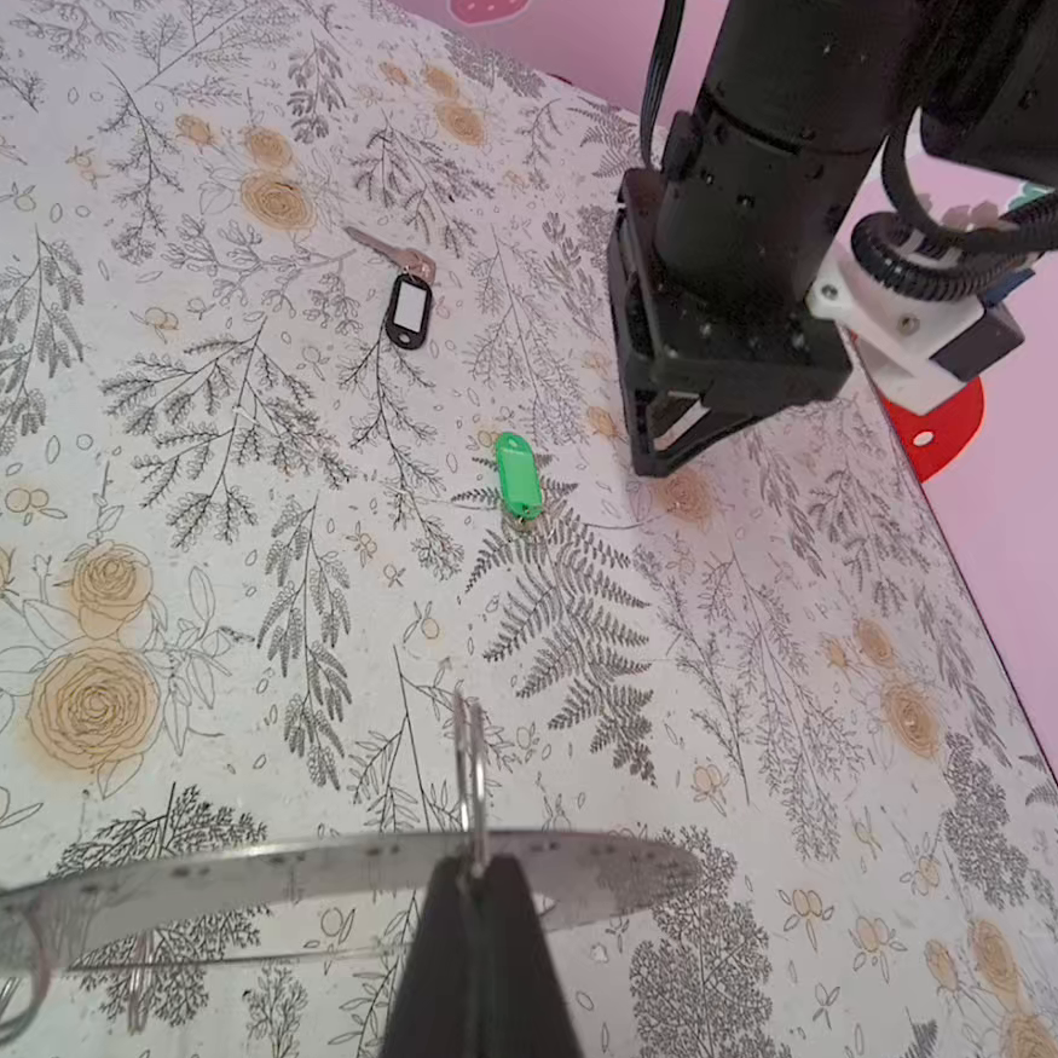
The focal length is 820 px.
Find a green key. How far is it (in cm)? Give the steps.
Position in the image: (513, 456)
Endpoints: (508, 433), (527, 520)
Size in the image = √((527 − 508)² + (520 − 433)²) = 89 px
True size ≈ 4.4 cm
Distance = focal length × true size ÷ size in the image = 820 × 4.4 ÷ 89 = 40.5 cm
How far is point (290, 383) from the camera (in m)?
0.37
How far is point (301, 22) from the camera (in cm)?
53.3
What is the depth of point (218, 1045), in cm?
23.2
